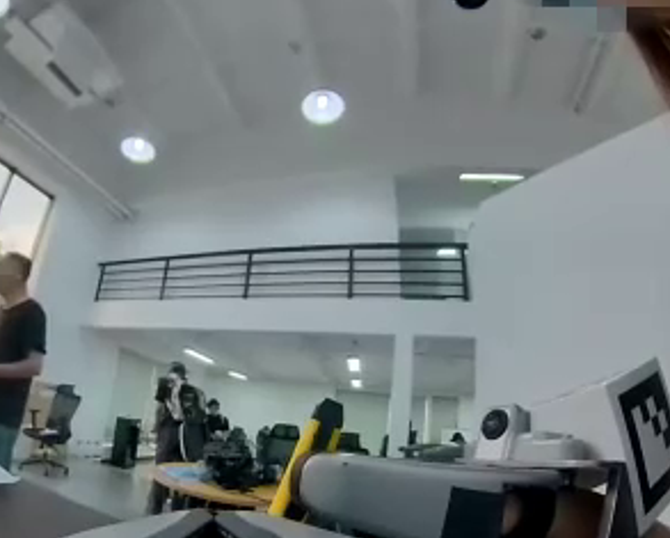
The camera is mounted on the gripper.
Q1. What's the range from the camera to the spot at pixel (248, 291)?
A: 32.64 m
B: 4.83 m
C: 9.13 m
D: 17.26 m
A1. B

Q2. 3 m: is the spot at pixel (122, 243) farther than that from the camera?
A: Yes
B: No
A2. A

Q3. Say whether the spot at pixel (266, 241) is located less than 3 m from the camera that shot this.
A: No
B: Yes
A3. A

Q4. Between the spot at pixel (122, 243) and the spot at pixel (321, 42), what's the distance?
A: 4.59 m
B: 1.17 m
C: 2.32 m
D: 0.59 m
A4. A

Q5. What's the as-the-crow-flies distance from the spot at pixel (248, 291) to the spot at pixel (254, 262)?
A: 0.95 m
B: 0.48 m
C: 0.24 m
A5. B

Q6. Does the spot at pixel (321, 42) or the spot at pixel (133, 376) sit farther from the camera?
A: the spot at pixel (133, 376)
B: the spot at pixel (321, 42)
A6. A

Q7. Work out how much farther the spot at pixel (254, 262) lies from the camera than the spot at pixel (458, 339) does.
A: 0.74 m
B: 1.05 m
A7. A

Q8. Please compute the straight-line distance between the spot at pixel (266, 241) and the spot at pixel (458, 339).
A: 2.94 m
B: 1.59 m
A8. A

